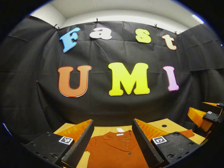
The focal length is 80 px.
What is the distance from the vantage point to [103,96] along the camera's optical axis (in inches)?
24.71

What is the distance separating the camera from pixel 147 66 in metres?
0.651

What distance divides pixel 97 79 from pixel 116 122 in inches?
17.61

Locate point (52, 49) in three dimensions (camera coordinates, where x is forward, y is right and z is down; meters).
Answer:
(0.628, -0.656, -0.427)

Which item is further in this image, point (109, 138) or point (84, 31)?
point (84, 31)

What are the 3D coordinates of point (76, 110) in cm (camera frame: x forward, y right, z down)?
(61.8, -30.7, 25.1)

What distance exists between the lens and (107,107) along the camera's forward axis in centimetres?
62.5

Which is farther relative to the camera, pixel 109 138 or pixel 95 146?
pixel 109 138

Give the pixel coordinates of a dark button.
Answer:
[130,153]

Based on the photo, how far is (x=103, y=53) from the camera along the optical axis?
2.163ft

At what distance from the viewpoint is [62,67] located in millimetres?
634

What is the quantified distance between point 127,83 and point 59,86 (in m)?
0.593

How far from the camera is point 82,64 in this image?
0.646 m

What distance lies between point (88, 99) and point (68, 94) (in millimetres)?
181

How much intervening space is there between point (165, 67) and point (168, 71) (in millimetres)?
61

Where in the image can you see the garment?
[115,154]

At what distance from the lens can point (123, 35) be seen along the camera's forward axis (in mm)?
686

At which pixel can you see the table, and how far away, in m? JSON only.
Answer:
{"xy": [105, 131], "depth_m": 0.582}

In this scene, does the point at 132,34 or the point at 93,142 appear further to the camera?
the point at 132,34

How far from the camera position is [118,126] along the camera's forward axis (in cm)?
65.2
